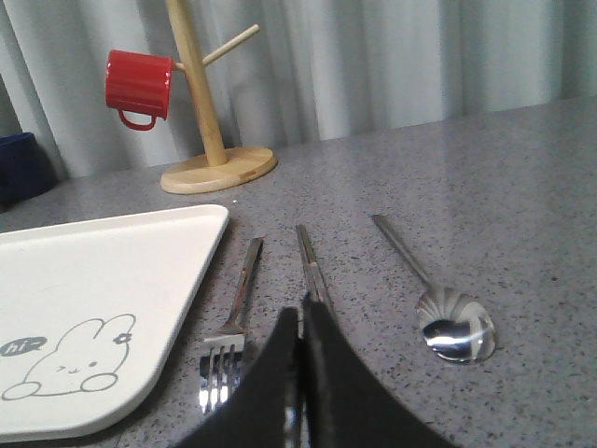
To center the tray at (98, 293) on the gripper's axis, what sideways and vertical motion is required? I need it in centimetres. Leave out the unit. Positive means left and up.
(15.4, -10.9)
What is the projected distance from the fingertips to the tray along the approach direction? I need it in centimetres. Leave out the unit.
20.8
